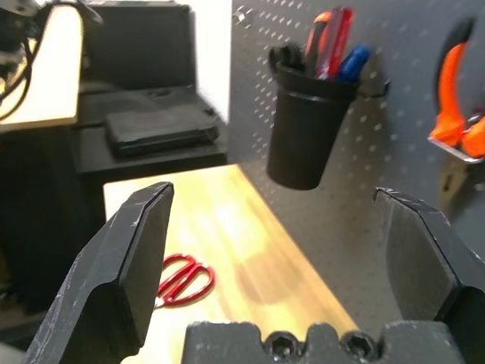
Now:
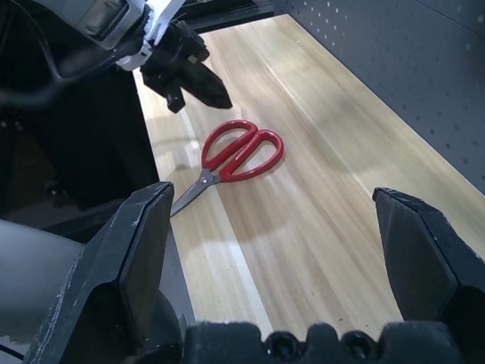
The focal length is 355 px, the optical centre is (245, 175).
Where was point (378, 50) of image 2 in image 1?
[292, 209]
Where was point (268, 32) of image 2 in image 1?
[219, 179]
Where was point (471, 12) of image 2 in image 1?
[338, 202]
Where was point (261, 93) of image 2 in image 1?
[206, 231]
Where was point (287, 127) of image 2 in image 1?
[222, 262]
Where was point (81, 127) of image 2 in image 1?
[47, 235]
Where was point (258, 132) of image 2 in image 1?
[195, 264]
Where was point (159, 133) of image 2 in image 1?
hidden
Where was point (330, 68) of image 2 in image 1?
[262, 215]
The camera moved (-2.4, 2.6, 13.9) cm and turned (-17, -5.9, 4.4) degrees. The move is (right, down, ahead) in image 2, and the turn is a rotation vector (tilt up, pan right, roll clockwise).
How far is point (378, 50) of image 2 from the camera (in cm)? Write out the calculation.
Match in image 1: (292, 209)
Lens distortion: small
With the camera's turn undone = (292, 209) rotated by (17, 5.9, -4.4) degrees = (330, 97)
Parallax in x = 330 − 378 = -48 px
Pixels from centre = 330 − 245 = 85 px
Depth = (focal length × move right − pixels from centre × move ahead) ÷ parallax = (355 × (-2.4) − 85 × 13.9) ÷ (-48) = (-852 − 1181.5) ÷ (-48) = -2033.5 ÷ (-48) = 42.4 cm
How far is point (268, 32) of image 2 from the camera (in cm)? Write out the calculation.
Match in image 1: (219, 179)
Lens distortion: small
With the camera's turn undone = (219, 179) rotated by (17, 5.9, -4.4) degrees = (252, 72)
Parallax in y = 72 − 32 = 40 px
Pixels from centre = 72 − 175 = -103 px
Depth = (focal length × move down − pixels from centre × move ahead) ÷ parallax = (355 × 2.6 − (-103) × 13.9) ÷ 40 = (923 − (-1431.7)) ÷ 40 = 2354.7 ÷ 40 = 58.9 cm
